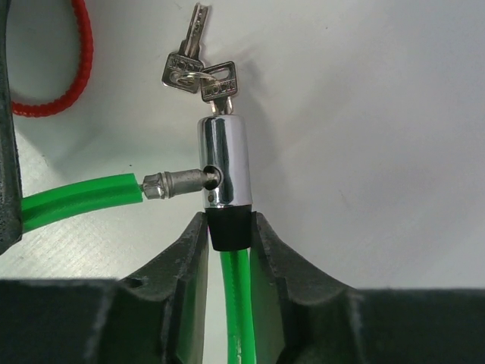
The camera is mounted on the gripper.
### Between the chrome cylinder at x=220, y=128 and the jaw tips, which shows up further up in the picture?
The chrome cylinder at x=220, y=128

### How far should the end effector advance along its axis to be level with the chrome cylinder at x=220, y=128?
1.0 inches

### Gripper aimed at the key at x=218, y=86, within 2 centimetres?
Nope

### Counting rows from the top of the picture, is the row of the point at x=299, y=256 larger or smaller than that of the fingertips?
Larger

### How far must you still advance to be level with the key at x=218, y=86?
2.1 inches

